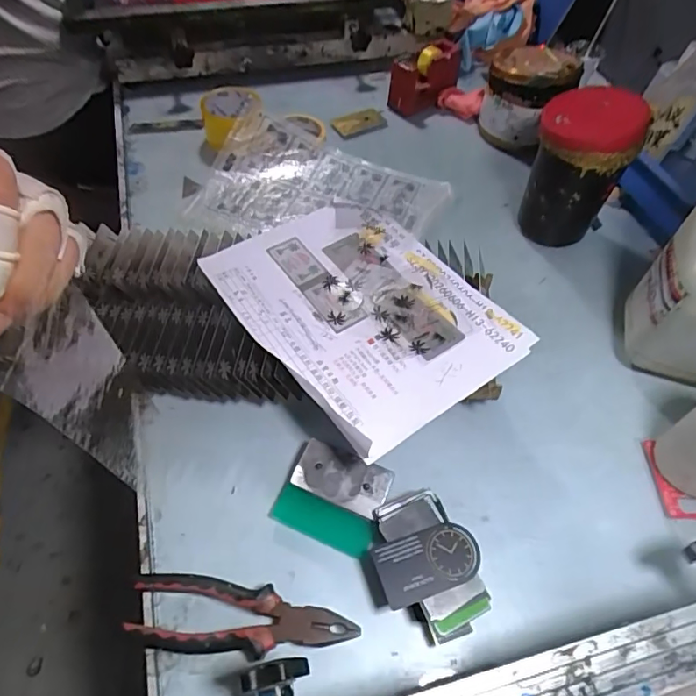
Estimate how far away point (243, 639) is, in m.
0.40
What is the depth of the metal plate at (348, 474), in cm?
48.2
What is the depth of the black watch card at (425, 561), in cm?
42.3
